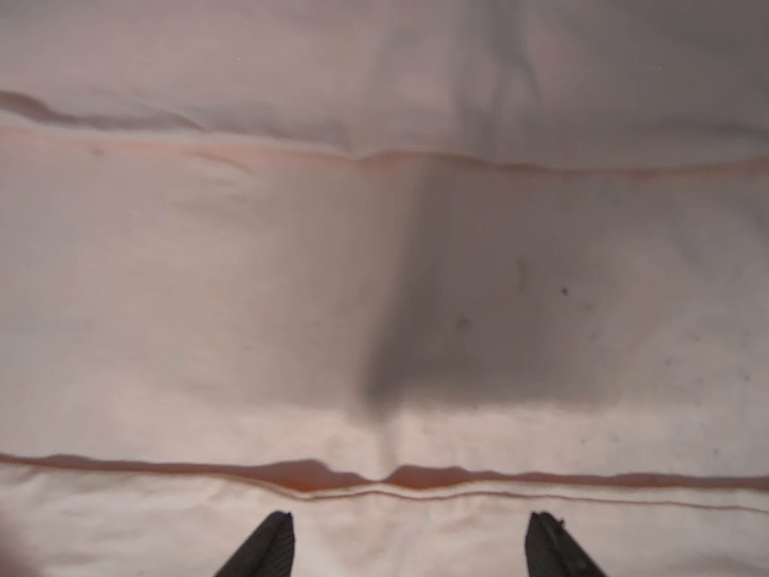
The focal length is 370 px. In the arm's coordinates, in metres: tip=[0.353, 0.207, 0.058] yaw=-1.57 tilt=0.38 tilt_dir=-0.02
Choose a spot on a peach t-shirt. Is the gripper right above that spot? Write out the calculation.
Peach t-shirt: at (131, 286)
Going straight down, the gripper lands at: (407, 452)
Offset right in the picture ≈ -0.095 m
Offset up in the picture ≈ 0.059 m
Picture right, in the arm's axes = (cos(yaw), sin(yaw)) = (cos(-1.57), sin(-1.57)) = (0.001, -1.000)
Picture up, in the arm's axes = (-sin(yaw), cos(yaw)) = (1.000, 0.001)
Move = offset right * picture right + offset up * picture up = -0.095 * (0.001, -1.000) + 0.059 * (1.000, 0.001) = (0.059, 0.095) m
Goal = tip + move = (0.353, 0.207) + (0.059, 0.095) = (0.412, 0.302) m
Distance to move = sqrt(0.059^2 + 0.095^2) = 0.112 m
Lined up (within 0.02 m)? 0.112 >= 0.02, so no
